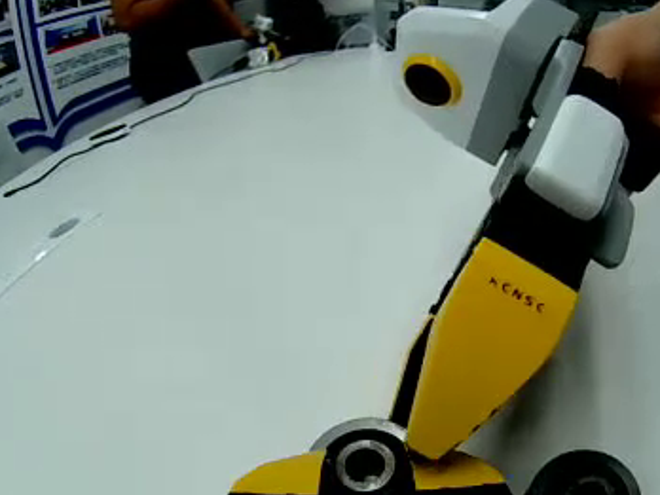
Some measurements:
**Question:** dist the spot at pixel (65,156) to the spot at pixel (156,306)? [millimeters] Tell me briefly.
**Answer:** I get 730 mm.

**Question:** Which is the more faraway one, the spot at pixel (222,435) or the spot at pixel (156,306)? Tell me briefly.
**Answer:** My answer is the spot at pixel (156,306).

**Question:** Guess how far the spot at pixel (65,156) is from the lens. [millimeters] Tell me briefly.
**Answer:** Roughly 734 mm.

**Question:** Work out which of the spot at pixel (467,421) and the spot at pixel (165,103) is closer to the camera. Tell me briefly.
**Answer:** The spot at pixel (467,421) is closer to the camera.

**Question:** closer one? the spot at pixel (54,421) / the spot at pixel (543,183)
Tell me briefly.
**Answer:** It looks like the spot at pixel (543,183) is nearer.

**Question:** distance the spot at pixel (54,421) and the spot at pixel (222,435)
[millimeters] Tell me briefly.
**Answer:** It comes to 105 mm.

